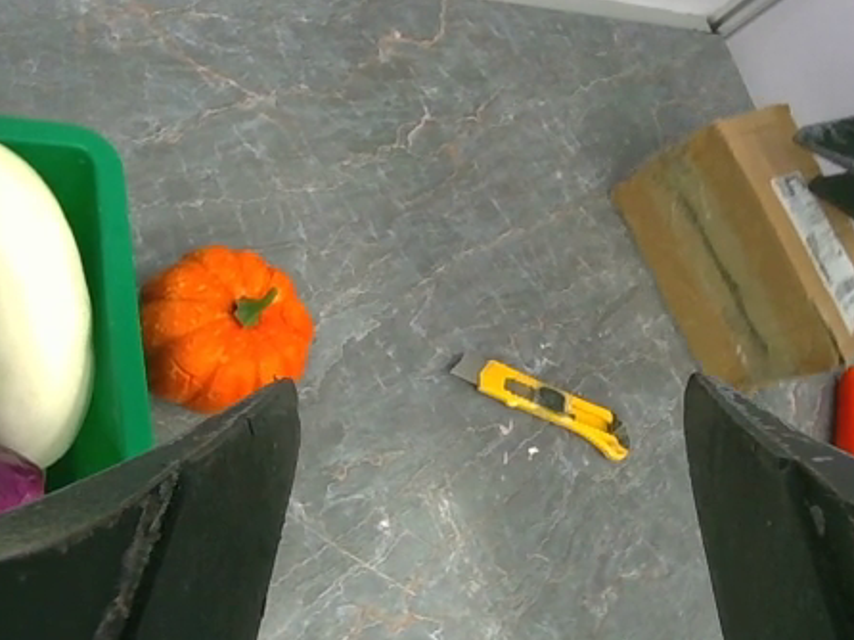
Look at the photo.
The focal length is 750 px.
**Guess how far the orange pumpkin is from the lens. Measure in cm. Answer in a sentence.**
The depth of the orange pumpkin is 33.1 cm.

**What forward distance along the tool axis separates the fingertips from the yellow utility knife, in cm? Answer in a sentence.**
The yellow utility knife lies ahead of the gripper tips, along the gripper axis, by 18.7 cm.

**Check whether the orange pumpkin lies right of the TCP. Yes or no?**
No.

